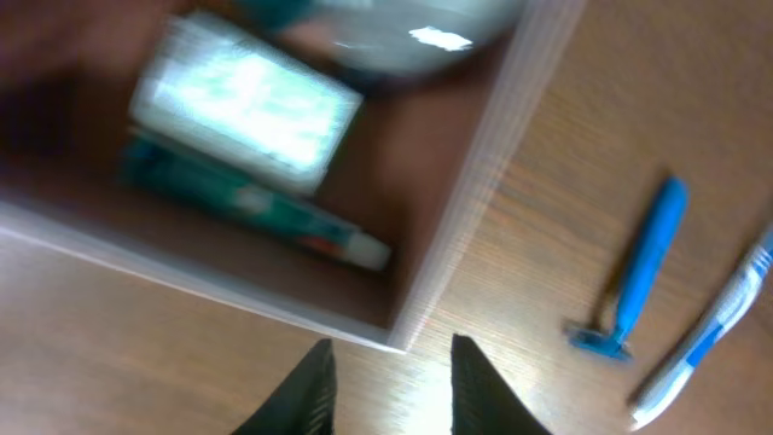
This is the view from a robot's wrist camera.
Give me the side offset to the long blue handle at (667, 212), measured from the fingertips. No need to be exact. right 16 centimeters
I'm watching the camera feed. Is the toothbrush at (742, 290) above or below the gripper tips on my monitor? above
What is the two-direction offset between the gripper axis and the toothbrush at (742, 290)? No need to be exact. right 22 centimeters / down 7 centimeters
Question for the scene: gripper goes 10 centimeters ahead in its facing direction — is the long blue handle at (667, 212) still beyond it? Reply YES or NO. YES
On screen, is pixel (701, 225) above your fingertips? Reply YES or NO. YES
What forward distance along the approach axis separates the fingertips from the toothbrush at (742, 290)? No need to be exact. 13 centimeters
